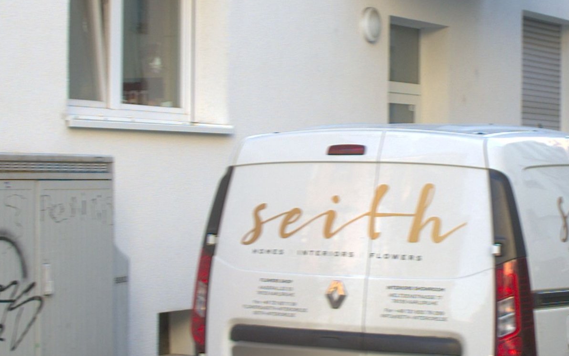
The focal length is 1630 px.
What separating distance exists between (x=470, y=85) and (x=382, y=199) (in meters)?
7.80

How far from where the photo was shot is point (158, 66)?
11437 millimetres

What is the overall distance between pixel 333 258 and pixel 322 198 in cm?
25

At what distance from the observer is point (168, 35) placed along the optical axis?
1148 cm

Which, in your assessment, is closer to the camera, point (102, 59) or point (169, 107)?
point (102, 59)

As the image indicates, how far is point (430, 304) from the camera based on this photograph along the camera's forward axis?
6621mm

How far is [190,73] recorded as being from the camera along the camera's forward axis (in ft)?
36.8

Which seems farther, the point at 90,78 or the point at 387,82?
the point at 387,82

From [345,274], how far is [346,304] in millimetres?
129

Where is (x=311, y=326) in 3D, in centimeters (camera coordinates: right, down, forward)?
(11, 62, 681)

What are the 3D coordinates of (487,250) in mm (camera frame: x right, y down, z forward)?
(814, 290, 6525)

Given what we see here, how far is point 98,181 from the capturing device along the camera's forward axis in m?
9.03

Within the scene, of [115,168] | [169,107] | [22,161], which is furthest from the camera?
[169,107]

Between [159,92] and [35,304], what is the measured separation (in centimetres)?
491

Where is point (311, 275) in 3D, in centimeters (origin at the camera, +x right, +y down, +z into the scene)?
(11, 41, 688)

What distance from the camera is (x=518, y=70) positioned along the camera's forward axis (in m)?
15.4

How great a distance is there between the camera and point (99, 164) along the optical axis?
9060 mm

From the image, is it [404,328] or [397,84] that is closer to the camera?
[404,328]

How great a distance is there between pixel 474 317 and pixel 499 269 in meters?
0.21

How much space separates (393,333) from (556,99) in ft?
35.0

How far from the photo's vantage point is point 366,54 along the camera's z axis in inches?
501

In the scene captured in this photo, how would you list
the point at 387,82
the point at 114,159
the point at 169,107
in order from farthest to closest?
the point at 387,82 → the point at 169,107 → the point at 114,159

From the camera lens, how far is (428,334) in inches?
258
